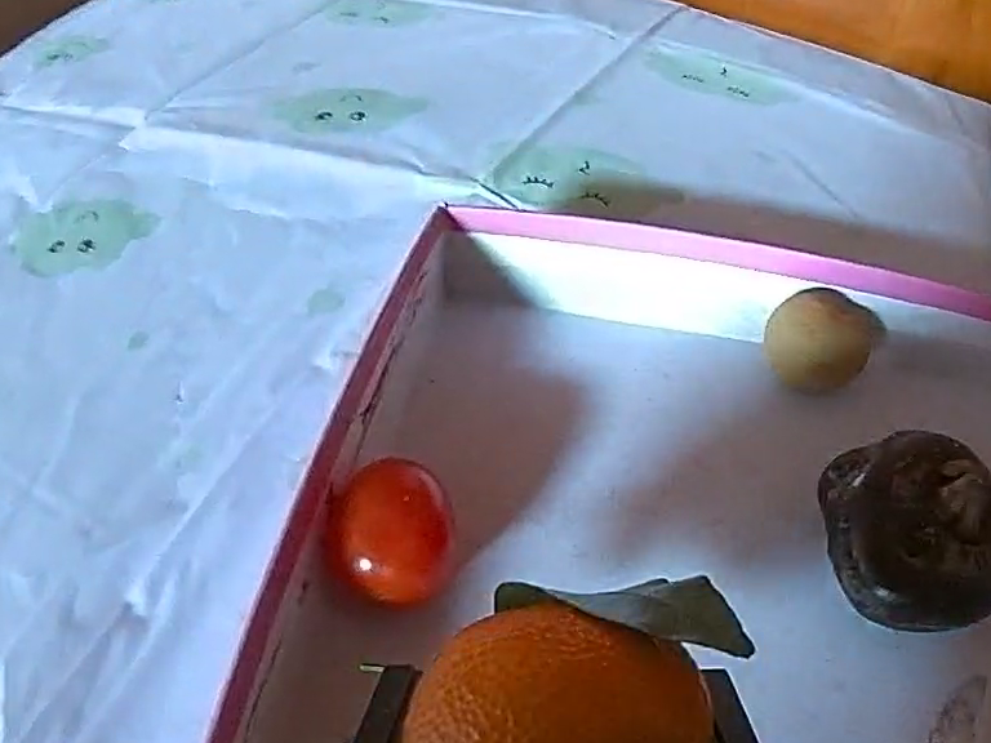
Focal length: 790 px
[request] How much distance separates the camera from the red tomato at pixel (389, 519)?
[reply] 150 mm
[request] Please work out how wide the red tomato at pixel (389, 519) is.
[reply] 25 mm
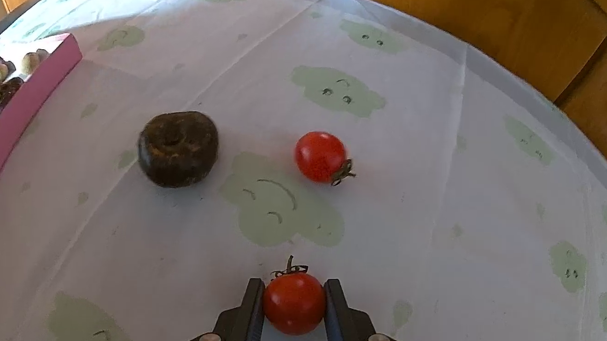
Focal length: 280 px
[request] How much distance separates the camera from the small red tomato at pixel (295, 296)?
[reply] 104 mm
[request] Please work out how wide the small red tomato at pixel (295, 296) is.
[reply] 25 mm
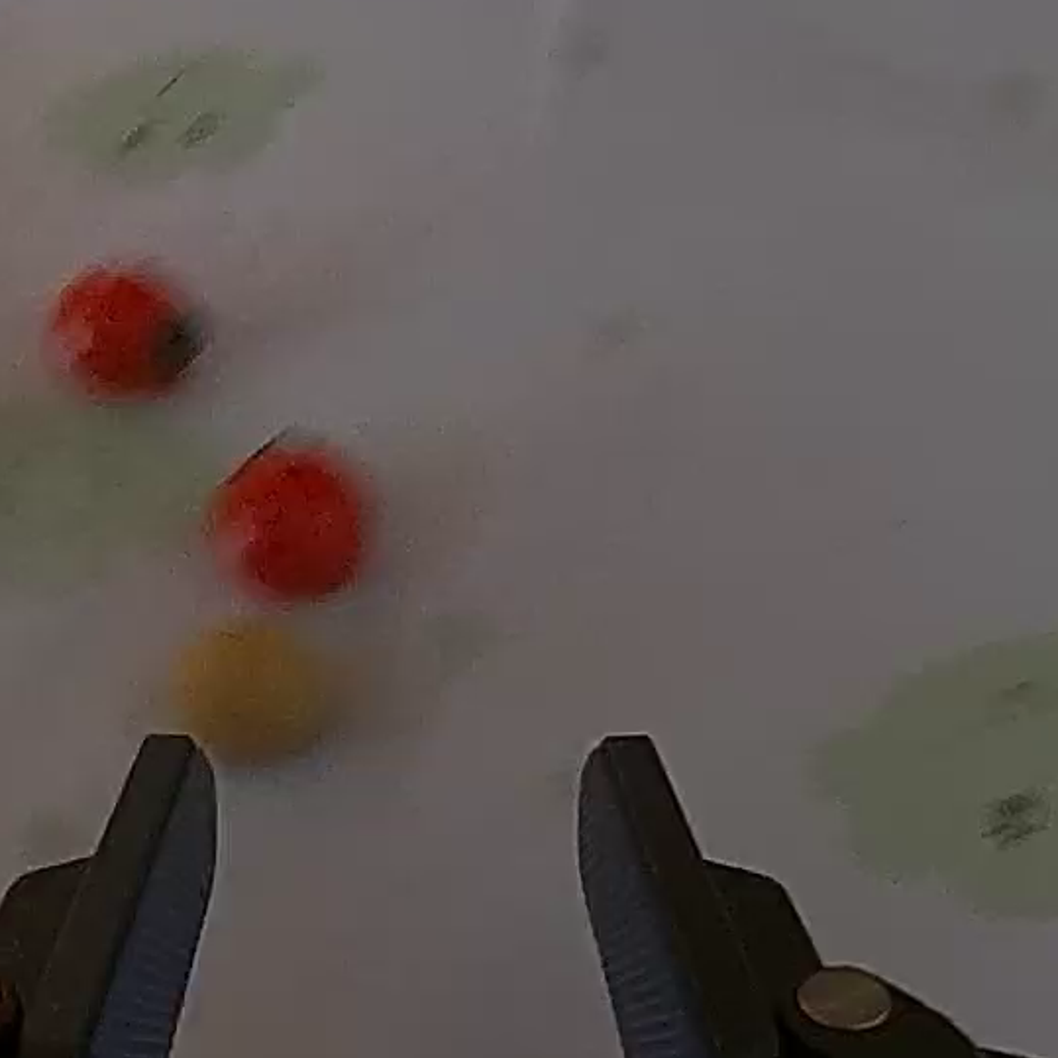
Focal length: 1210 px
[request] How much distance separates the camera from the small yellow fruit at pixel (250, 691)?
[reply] 180 mm
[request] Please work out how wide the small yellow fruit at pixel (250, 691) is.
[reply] 24 mm
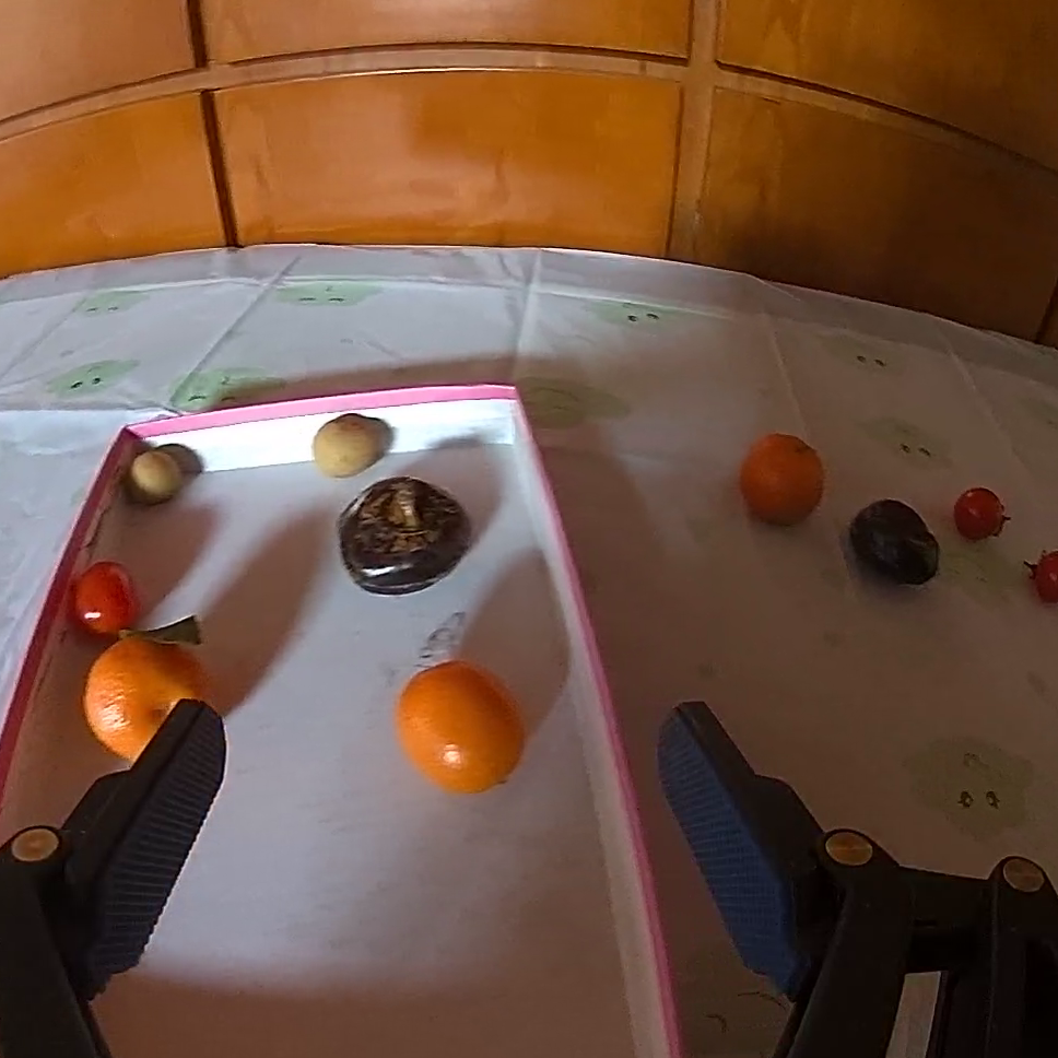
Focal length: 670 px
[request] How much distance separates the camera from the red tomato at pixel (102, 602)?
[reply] 223 mm
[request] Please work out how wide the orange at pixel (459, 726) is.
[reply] 34 mm
